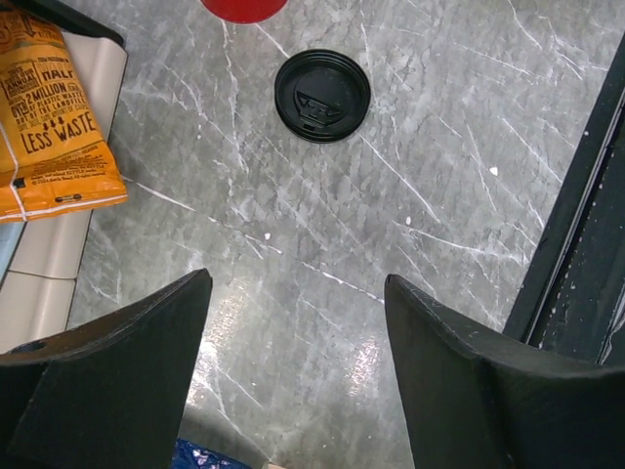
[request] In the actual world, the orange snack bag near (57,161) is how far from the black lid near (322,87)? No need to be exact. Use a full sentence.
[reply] As the crow flies, the orange snack bag near (57,161) to the black lid near (322,87) is 0.25 m.
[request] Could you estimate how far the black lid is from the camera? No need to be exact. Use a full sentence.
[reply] The camera is separated from the black lid by 0.38 m.
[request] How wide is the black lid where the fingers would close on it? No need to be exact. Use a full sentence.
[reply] The black lid measures 0.09 m across.
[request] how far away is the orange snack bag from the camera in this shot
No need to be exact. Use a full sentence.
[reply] The z-distance from the camera to the orange snack bag is 0.32 m.
